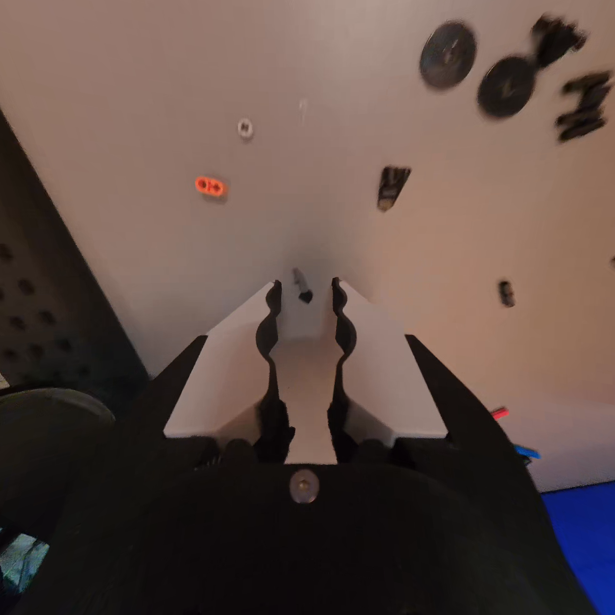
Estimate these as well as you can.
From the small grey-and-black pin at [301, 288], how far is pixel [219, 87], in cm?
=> Around 11.2 cm.
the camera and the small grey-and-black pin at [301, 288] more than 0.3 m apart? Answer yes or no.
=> no
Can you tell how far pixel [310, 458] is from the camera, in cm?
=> Approximately 22.8 cm.
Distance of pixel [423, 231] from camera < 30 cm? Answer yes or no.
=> yes
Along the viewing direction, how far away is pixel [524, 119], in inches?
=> Somewhere near 5.0 in.
